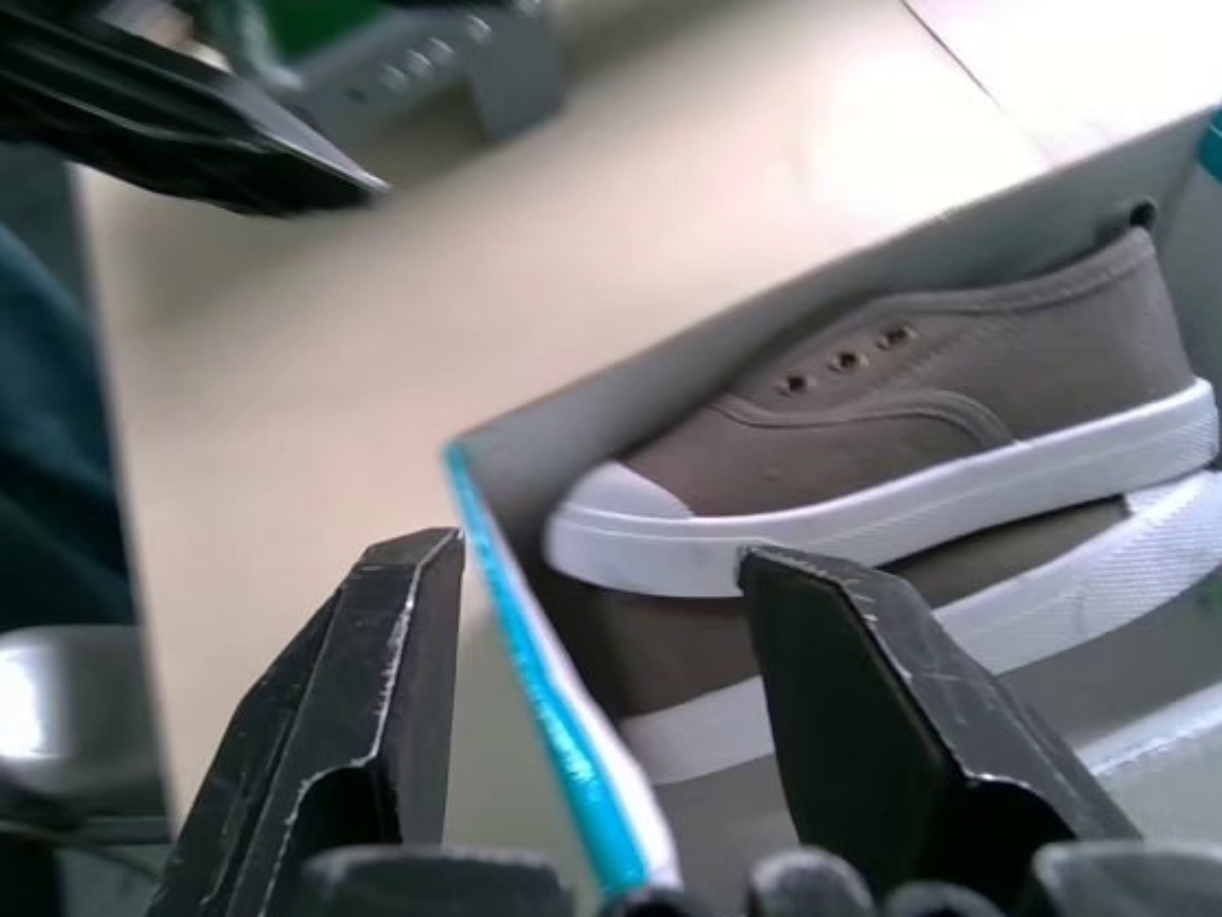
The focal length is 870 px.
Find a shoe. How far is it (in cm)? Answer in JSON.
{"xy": [935, 417], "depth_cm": 19.9}
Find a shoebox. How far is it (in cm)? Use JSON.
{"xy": [1146, 696], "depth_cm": 20.5}
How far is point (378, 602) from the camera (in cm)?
7.5
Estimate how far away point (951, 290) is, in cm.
20.2
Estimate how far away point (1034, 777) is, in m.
0.061
